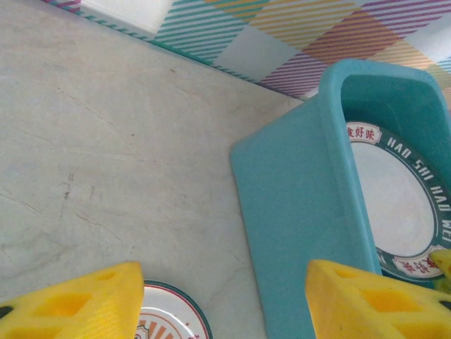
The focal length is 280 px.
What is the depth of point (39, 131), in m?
0.26
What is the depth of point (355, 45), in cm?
35.7
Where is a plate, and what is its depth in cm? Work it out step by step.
Location: (406, 195)
Endpoints: (391, 133), (427, 280)
Size in pixels = √((427 − 391)² + (280 − 133)²) = 151 px
Real size ≈ 16.8 cm
Depth = focal length × real size / size in pixels = 280 × 16.8 / 151 = 31.2 cm
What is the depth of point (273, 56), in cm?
38.3
